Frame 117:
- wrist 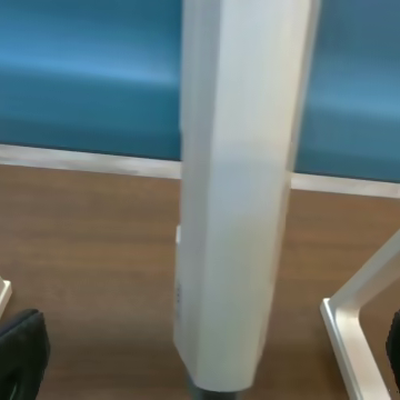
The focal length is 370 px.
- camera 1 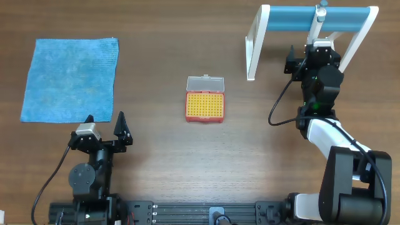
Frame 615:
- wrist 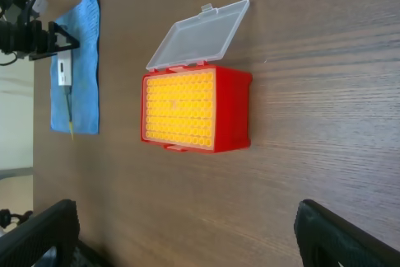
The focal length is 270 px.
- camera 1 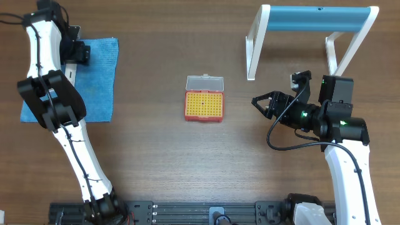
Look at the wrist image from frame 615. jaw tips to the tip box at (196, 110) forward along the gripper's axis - 6.8 inches
